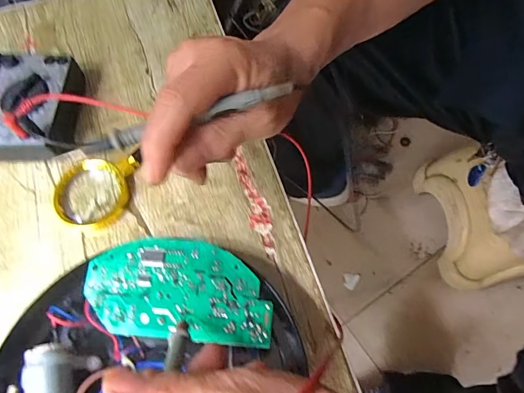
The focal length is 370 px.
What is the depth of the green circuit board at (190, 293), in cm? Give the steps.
Edges: (83, 288), (273, 305)
Real size ≈ 14.8 cm
Size in the image = √((273 - 83)² + (305 - 288)²) = 191 px
Distance from the camera = focal length × real size / size in the image = 370 × 14.8 / 191 = 28.7 cm
